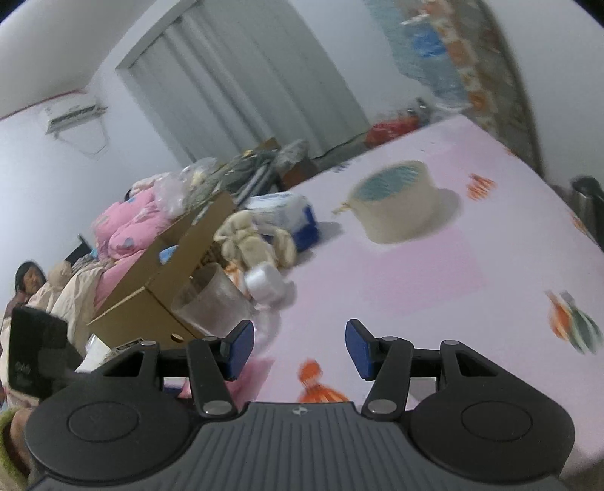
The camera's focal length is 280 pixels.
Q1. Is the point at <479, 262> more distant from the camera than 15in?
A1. no

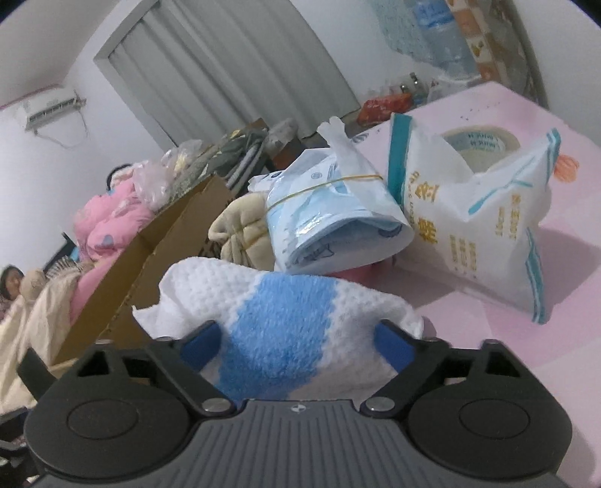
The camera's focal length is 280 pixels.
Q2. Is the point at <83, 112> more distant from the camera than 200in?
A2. no

